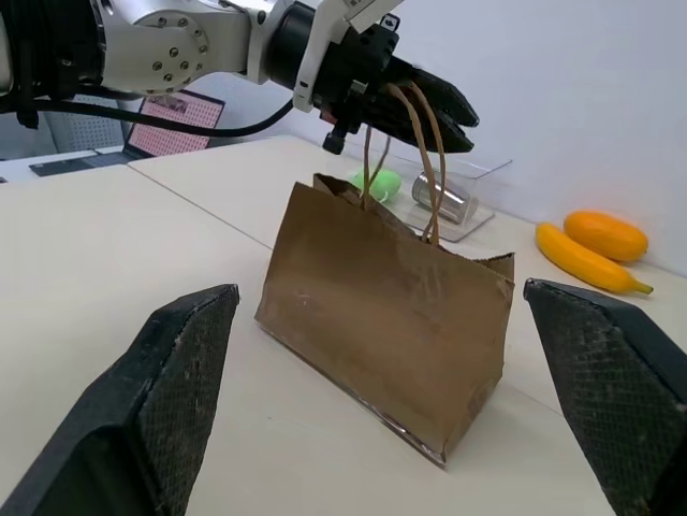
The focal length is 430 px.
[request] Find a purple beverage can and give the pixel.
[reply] This image doesn't seem to have a purple beverage can in it.
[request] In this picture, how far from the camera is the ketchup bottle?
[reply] I can't find the ketchup bottle in this picture.
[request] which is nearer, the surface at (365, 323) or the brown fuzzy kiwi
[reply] This photo doesn't show any brown fuzzy kiwi.
